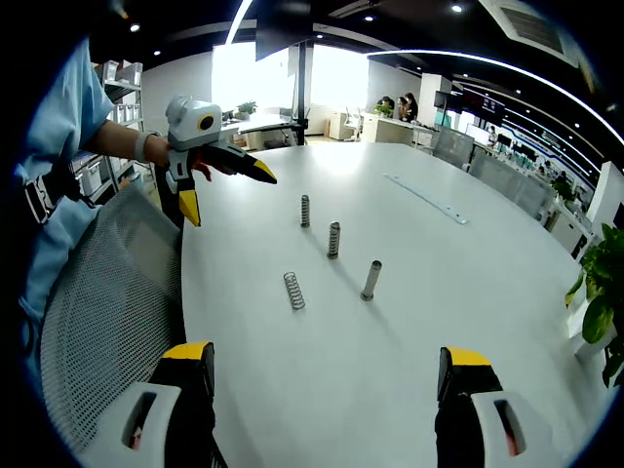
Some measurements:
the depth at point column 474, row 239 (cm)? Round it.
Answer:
Estimated at 37 centimeters.
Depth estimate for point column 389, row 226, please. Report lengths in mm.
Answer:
It's roughly 385 millimeters from the lens.
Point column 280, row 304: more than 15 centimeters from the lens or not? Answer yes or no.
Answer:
yes
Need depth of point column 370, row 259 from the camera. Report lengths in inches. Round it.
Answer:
Approximately 12 inches.
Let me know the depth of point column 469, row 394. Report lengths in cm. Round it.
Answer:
Roughly 7 centimeters.
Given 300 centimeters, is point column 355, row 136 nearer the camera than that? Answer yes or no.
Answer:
no
